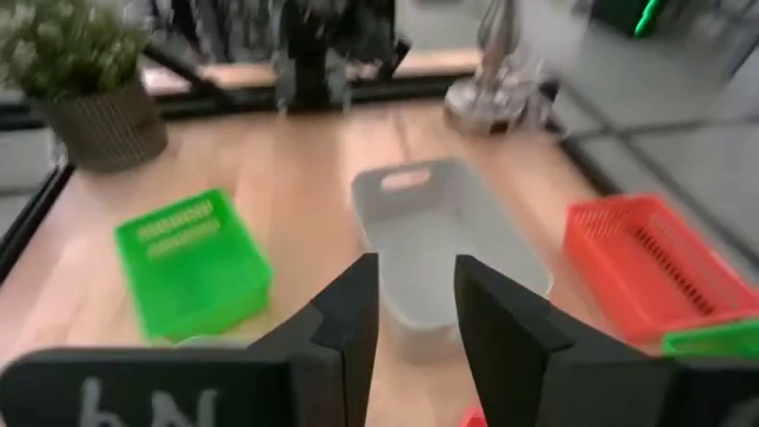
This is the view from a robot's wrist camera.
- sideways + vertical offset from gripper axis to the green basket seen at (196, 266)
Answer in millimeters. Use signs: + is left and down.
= (212, 145)
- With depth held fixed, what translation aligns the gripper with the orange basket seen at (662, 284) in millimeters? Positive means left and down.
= (-295, 160)
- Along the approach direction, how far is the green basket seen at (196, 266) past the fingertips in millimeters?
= 277
